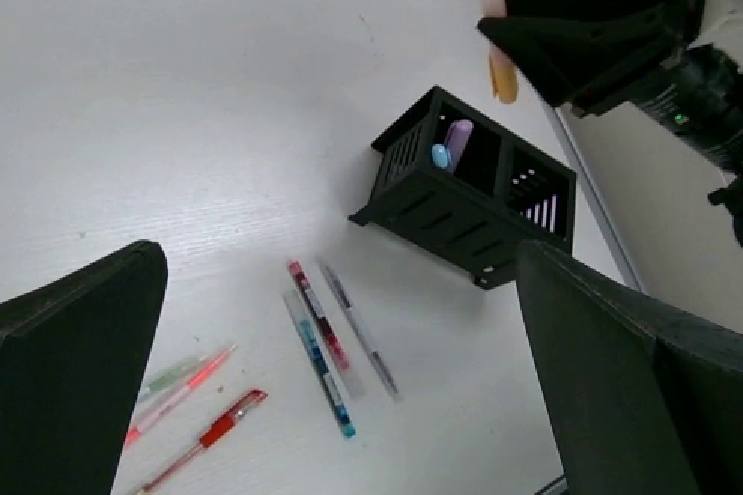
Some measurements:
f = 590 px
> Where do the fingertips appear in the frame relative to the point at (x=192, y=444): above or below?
In the frame, the fingertips are above the point at (x=192, y=444).
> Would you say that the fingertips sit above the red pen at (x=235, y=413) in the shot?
Yes.
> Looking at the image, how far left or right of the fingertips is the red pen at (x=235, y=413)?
The left-right offset of the red pen at (x=235, y=413) with respect to the end effector is 3.9 inches left.
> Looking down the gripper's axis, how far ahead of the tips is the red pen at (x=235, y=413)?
The approach depth from the fingertips to the red pen at (x=235, y=413) is about 3.1 inches.
